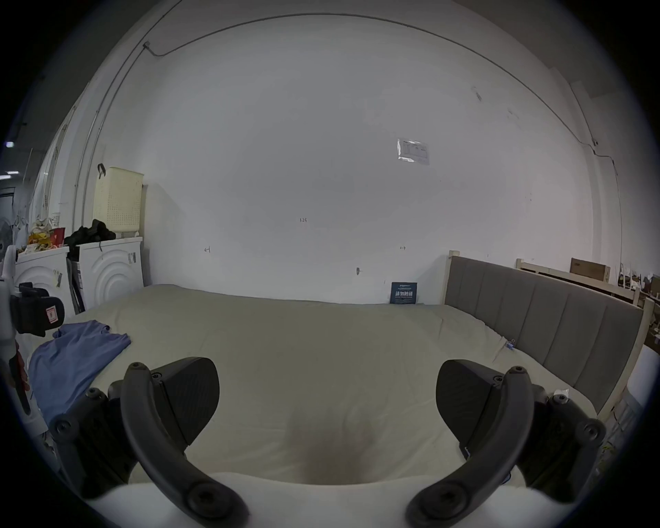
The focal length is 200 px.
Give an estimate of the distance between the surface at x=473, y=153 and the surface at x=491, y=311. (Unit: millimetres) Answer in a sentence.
It's about 1153 millimeters.

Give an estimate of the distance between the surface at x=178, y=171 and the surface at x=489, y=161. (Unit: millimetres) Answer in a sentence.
It's about 2337 millimeters.

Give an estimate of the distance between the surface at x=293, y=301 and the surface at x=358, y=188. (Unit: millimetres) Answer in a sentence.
It's about 750 millimeters.

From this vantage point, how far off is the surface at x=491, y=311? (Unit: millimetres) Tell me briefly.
Estimated at 655 millimeters.

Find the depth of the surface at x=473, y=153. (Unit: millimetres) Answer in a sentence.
I'd say 1033 millimeters.

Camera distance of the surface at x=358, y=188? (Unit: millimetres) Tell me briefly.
1083 millimeters.

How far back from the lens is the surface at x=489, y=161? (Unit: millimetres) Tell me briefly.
Estimated at 1036 millimeters.

